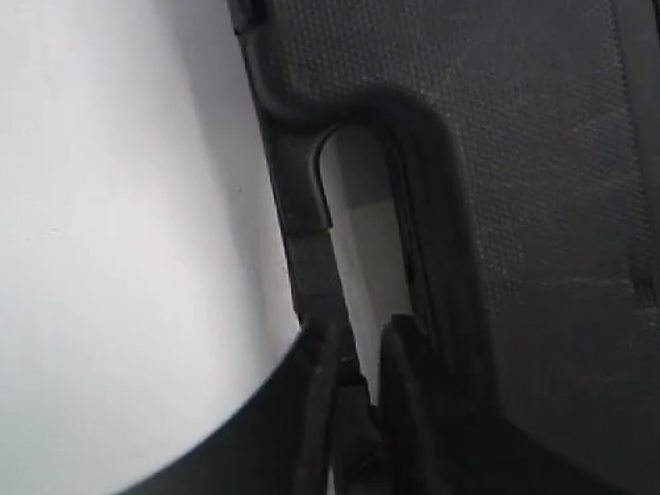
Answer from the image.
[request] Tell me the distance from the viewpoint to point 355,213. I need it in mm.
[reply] 232 millimeters
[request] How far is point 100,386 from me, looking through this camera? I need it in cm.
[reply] 23.0 centimeters
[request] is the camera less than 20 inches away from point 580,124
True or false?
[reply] True
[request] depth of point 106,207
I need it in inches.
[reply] 8.8 inches
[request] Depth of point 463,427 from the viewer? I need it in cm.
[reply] 8.0 centimeters
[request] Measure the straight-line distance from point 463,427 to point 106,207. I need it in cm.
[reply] 17.4 centimeters
